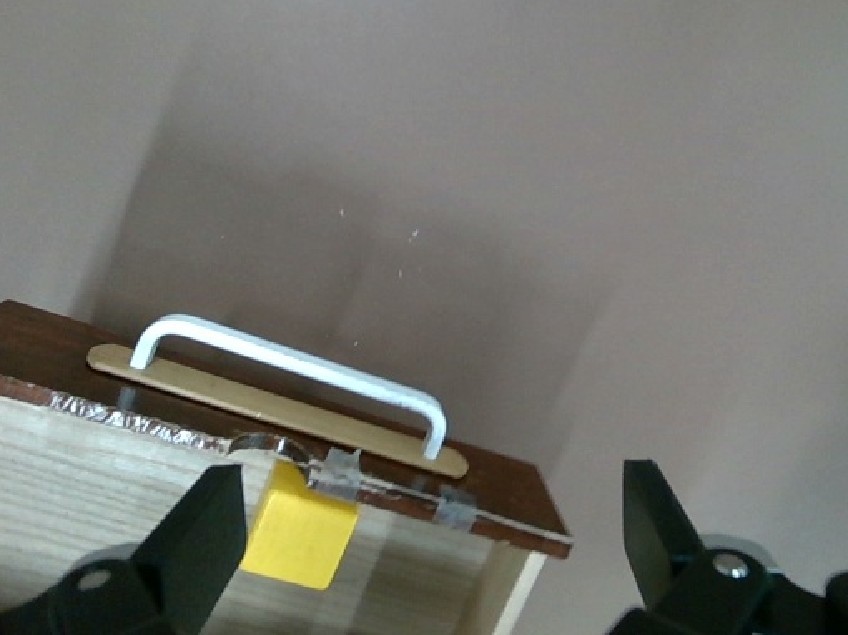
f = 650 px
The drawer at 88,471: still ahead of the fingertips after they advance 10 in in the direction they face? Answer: No.
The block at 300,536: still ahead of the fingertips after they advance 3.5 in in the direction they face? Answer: Yes.
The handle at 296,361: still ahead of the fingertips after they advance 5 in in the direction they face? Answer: Yes.
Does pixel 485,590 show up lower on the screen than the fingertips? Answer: Yes.
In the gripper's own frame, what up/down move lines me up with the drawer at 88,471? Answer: 3.6 in down.
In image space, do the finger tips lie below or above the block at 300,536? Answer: Above.
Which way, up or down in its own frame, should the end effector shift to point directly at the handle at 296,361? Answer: Down.
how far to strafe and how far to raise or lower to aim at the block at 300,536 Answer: 3.1 in to the left, 4.4 in down.
